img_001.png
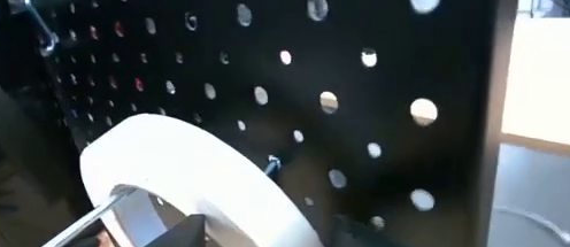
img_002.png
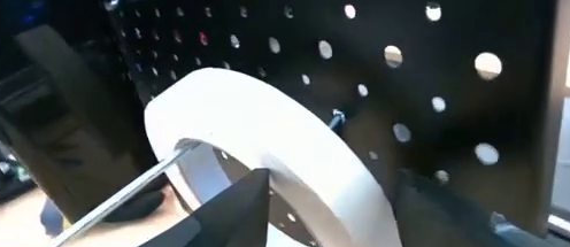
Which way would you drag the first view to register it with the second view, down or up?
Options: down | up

up

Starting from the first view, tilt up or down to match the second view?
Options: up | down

down

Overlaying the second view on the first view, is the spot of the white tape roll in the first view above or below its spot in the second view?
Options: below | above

below

